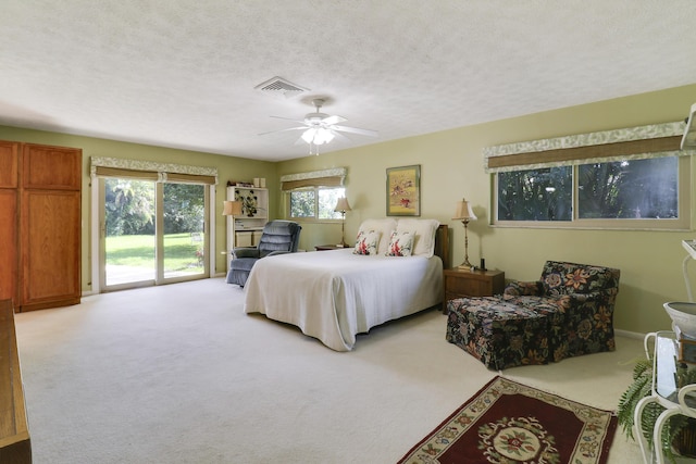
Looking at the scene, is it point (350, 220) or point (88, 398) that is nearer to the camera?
point (88, 398)

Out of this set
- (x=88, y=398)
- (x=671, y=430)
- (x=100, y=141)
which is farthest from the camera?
(x=100, y=141)

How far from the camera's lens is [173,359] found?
284 cm

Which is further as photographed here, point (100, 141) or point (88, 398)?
point (100, 141)

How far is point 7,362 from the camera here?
3.91 feet

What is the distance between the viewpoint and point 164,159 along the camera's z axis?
5.82 m

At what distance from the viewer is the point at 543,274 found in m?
3.44

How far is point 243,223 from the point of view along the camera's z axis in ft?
22.7

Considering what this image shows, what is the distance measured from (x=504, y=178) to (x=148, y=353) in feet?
14.0

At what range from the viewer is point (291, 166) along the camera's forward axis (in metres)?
7.06

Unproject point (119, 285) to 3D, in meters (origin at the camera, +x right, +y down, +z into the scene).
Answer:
(-3.69, 0.86, 5.45)

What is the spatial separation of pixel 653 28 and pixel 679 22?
119 millimetres

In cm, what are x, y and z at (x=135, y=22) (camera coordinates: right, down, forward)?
(-131, -129, 208)

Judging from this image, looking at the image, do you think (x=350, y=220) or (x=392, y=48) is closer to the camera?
(x=392, y=48)

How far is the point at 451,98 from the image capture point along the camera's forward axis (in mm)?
3396

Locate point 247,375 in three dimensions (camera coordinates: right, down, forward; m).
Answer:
(-0.76, 1.08, 2.55)

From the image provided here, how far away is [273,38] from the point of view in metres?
2.26

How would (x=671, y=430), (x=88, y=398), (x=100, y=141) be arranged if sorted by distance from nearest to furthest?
(x=671, y=430) < (x=88, y=398) < (x=100, y=141)

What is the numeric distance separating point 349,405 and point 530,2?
2608mm

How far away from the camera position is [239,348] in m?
3.06

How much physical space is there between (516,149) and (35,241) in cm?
596

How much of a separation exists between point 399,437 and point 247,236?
5631 millimetres

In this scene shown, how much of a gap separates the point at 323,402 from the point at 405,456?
0.67 meters
